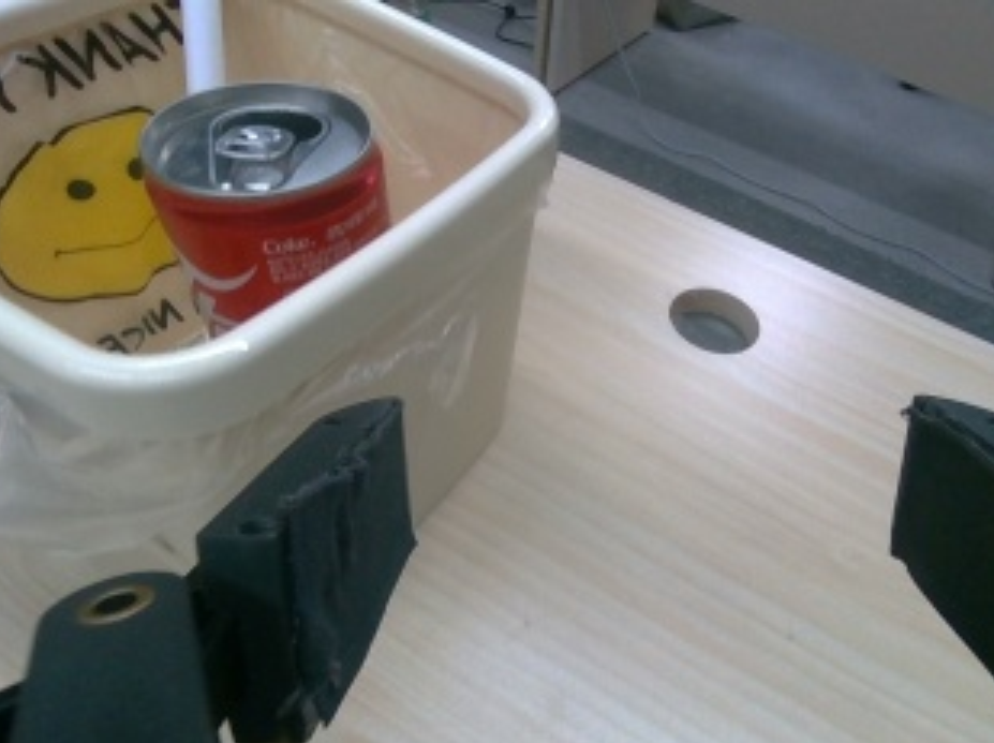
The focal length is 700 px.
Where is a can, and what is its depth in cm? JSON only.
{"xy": [271, 201], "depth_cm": 16.0}
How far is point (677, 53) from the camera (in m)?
2.026
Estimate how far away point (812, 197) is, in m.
1.650
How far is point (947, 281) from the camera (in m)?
1.520
